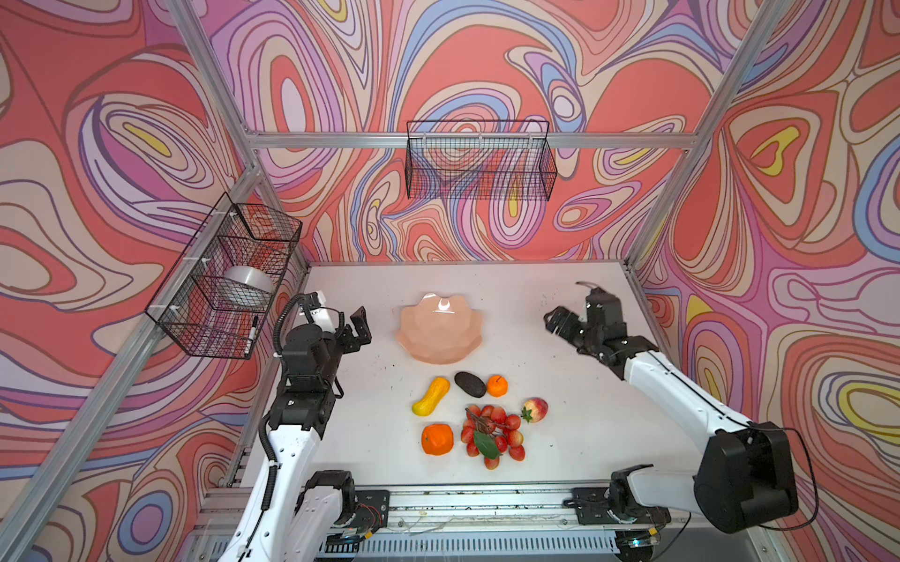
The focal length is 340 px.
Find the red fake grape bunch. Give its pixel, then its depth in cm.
(489, 431), 82.2 cm
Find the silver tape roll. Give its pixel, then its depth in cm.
(251, 274), 76.2 cm
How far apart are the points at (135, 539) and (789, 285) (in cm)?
129.6
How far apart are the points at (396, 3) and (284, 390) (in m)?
0.818
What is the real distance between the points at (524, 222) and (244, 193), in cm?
82.7
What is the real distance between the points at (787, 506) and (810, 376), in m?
0.354
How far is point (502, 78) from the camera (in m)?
0.841
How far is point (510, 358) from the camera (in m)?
0.998
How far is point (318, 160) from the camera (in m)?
0.985
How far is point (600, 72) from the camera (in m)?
0.834
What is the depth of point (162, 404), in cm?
66.4
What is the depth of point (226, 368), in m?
0.856
